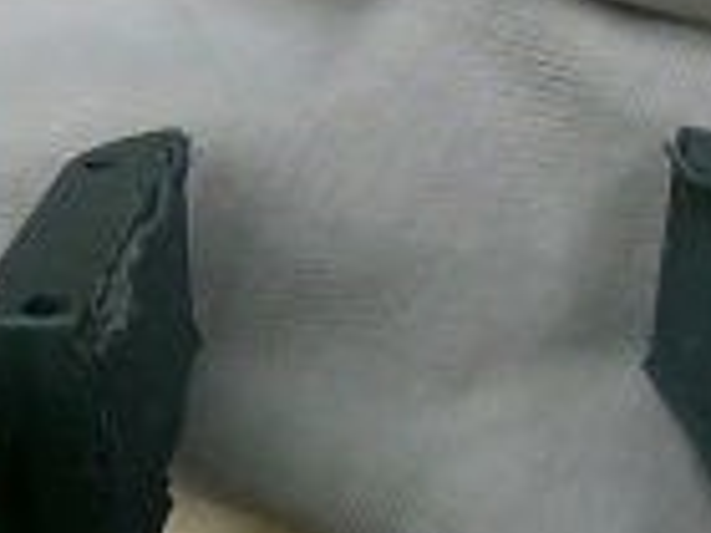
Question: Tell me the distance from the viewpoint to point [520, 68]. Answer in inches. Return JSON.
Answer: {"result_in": 4.4}

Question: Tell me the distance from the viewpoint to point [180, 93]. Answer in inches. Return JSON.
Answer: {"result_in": 4.5}

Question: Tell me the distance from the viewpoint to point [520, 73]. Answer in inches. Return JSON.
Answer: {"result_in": 4.4}

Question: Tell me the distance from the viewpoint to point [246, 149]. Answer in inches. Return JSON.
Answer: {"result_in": 4.2}

